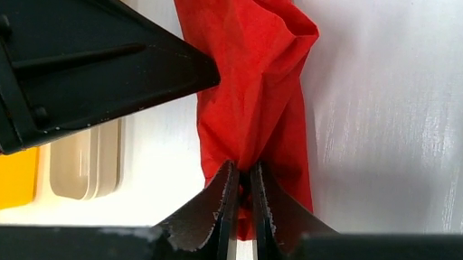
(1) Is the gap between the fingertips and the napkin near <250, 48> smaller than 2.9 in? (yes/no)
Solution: yes
